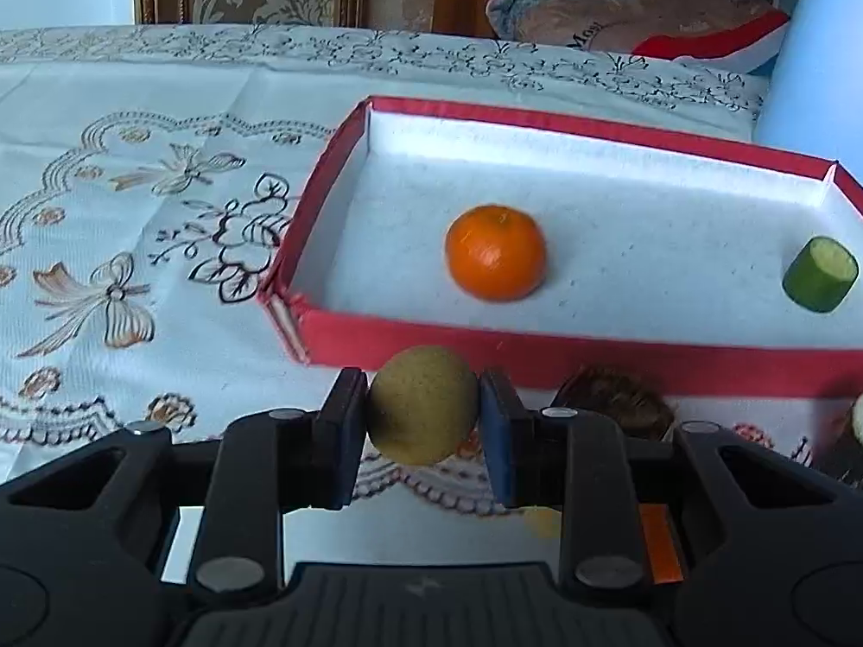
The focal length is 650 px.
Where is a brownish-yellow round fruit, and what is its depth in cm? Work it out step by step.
Location: (421, 403)
Edges: (424, 346), (424, 466)
Span in the image = 466 - 346 = 120 px
True span ~ 2.7 cm
Distance from the camera = focal length * true span / span in the image = 650 * 2.7 / 120 = 14.6 cm
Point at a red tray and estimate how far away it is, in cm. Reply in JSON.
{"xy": [644, 354], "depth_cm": 21.5}
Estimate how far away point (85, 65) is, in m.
0.50
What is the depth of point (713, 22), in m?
1.40
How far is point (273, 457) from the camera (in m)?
0.09
